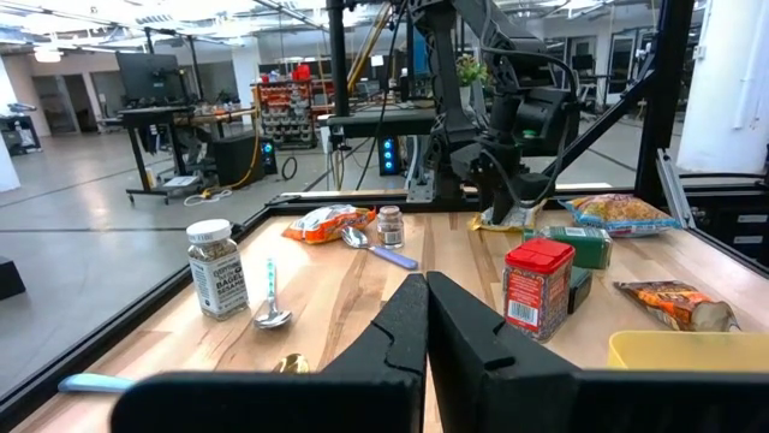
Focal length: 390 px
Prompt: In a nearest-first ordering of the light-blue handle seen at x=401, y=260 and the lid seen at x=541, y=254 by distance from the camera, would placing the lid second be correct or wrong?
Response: Wrong

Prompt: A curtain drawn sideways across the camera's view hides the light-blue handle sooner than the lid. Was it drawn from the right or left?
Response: Left

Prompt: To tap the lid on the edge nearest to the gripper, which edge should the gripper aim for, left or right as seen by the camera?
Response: Left

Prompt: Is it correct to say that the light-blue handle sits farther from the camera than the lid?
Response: Yes

